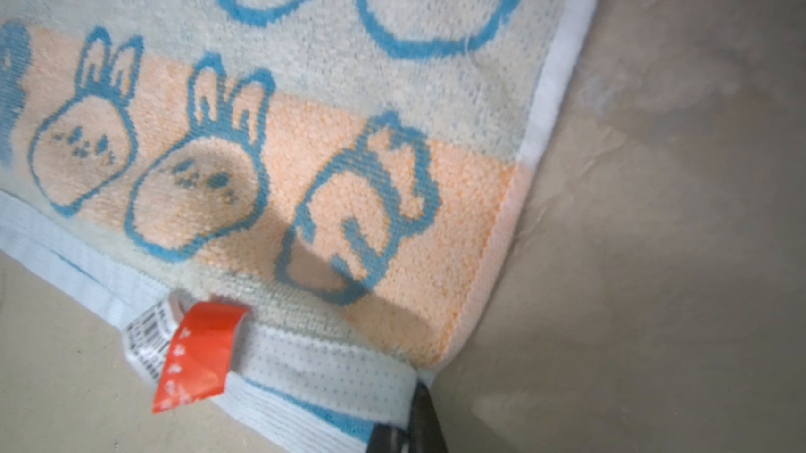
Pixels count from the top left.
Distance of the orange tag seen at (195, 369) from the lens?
9.5 cm
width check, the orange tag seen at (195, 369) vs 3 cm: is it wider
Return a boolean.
false
